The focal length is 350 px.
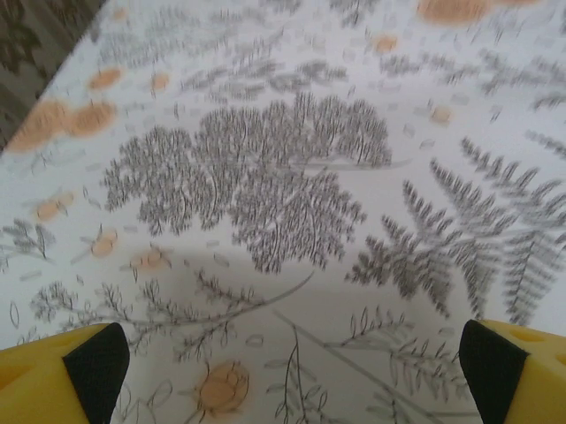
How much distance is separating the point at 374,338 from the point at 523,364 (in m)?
0.063

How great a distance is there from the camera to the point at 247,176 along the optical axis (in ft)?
0.580

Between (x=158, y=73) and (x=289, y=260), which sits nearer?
(x=289, y=260)

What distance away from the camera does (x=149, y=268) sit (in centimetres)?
16.0

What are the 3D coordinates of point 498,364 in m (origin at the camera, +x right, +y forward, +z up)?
(0.048, 0.078, -0.035)

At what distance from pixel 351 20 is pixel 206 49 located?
0.100 metres

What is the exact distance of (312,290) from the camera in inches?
5.58

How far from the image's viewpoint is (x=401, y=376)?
12.1cm

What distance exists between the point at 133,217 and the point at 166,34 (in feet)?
0.521

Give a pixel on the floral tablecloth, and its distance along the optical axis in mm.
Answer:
[292, 177], 172 mm

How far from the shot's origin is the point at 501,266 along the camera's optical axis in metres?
0.134

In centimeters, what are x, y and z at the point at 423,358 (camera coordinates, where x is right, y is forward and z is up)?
(4.9, 12.3, -5.2)

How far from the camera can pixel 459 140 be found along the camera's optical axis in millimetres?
166

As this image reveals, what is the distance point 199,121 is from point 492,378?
18.3 cm

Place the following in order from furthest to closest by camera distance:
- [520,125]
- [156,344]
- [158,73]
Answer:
[158,73], [520,125], [156,344]

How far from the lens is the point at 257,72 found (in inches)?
8.51

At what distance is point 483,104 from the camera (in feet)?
0.571

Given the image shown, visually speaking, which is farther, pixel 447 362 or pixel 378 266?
pixel 378 266
